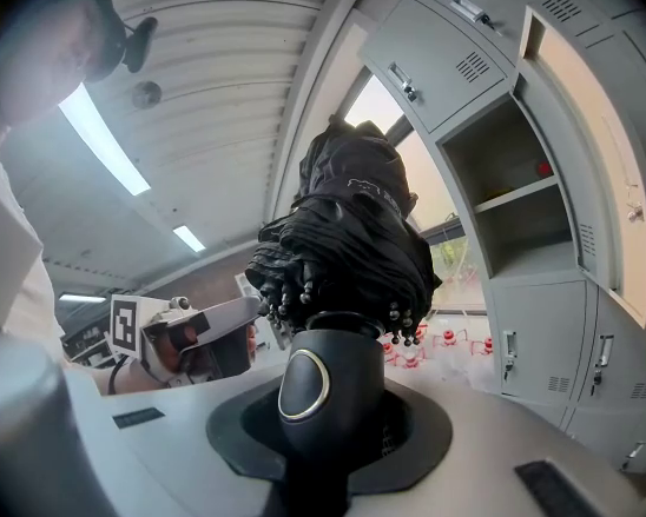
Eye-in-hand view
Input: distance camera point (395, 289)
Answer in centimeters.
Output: 8.8 centimeters
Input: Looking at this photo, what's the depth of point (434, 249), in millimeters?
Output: 1415 millimeters
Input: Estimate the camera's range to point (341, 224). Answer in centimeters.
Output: 9.4 centimeters
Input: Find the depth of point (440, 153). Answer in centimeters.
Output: 41.5 centimeters
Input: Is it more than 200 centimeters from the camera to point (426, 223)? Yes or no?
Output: no
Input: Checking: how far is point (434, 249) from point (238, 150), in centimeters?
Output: 254.0 centimeters
